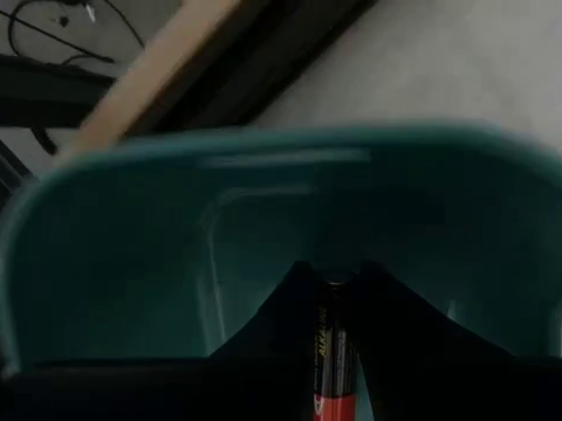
In terms of distance from the camera, does point (70, 257) exceed point (247, 126)?
Answer:
Nope.
How far off is the slim black-and-red battery located at (330, 352) from whoever took this picture? Use a full sentence.
Answer:
From the look of it, the slim black-and-red battery located at (330, 352) is 3.5 in from the camera.
What is the depth value of point (98, 342)? Tell me briefly.
Answer:
Point (98, 342) lies at roughly 3.6 in from the camera.
Give the depth of point (401, 48) relative to the camera. Tell me briefly.
Answer:
The camera sees point (401, 48) at a depth of 3.8 in.
